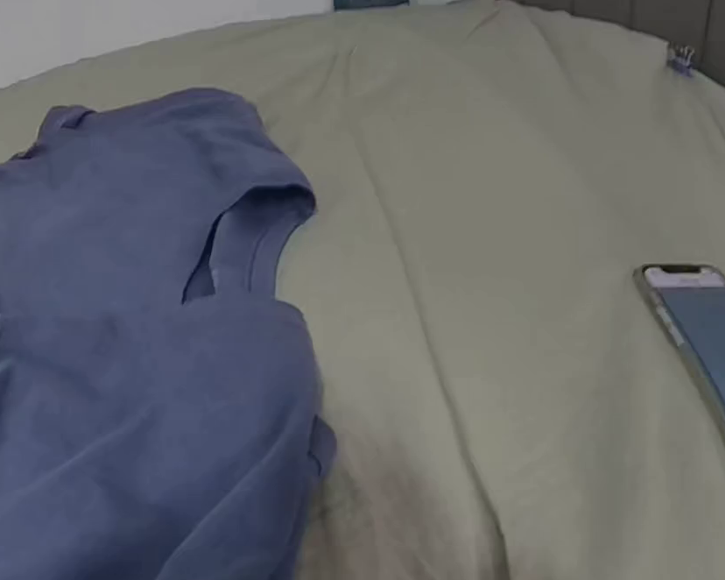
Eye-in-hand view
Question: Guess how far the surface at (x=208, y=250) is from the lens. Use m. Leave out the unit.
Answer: 0.284

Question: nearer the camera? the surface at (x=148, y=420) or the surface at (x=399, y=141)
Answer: surface at (x=148, y=420)

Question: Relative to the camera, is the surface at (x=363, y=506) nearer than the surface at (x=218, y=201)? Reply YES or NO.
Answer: YES.

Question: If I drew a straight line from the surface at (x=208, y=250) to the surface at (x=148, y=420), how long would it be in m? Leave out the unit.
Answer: 0.133

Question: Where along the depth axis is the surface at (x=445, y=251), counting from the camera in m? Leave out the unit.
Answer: 0.280

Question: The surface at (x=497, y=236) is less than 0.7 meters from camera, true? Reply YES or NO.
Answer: YES.

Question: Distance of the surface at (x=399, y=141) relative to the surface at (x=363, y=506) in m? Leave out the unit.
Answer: 0.290

